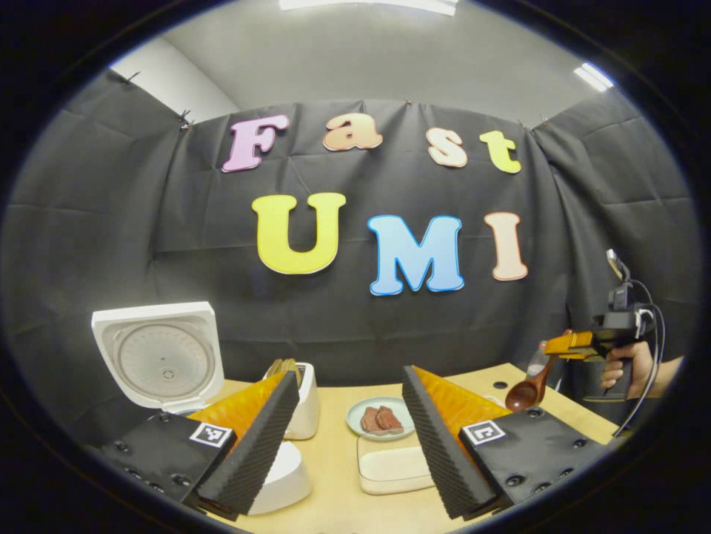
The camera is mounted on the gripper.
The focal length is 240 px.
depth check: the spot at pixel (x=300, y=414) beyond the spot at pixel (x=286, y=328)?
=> no
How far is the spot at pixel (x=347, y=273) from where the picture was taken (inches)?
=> approx. 33.1 inches
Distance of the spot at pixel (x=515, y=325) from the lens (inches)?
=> approx. 33.0 inches
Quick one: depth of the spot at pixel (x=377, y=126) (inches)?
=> approx. 33.6 inches
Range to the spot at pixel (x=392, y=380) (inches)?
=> approx. 33.7 inches
